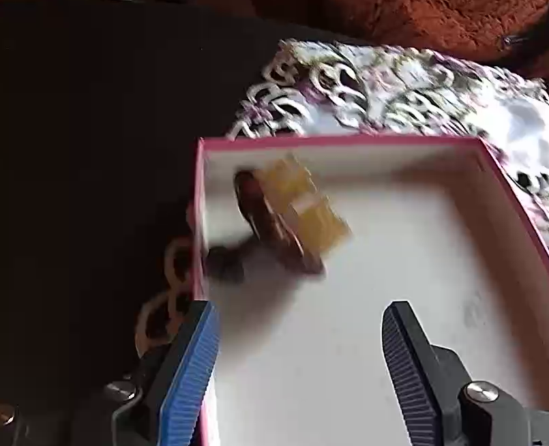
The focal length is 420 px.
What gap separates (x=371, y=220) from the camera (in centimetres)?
24.3

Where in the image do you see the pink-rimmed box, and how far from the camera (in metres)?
(491, 223), 0.241 metres

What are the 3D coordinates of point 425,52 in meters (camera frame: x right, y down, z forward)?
(0.139, -0.157, 0.347)

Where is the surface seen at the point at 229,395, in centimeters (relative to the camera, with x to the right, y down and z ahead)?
(-2.1, 7.8, 17.7)

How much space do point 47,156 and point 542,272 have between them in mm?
325

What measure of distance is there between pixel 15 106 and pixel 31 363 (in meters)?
0.227

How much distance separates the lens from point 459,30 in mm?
510

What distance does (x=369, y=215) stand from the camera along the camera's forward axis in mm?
246

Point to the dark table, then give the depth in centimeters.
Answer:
[1,130], 27.7 centimeters

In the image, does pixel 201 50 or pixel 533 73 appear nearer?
pixel 201 50

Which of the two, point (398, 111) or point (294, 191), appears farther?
point (398, 111)

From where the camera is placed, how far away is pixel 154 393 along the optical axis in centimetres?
8.0

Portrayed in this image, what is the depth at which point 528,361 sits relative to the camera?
0.189 meters

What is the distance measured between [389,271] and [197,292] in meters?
0.105

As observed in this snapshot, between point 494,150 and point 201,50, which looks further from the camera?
point 201,50

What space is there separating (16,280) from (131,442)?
0.593ft

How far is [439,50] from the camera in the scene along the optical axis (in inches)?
19.24

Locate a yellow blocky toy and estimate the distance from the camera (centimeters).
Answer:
[305,211], 18.8 centimeters

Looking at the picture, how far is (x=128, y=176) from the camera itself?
0.845ft

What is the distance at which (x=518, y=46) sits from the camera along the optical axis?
520 mm
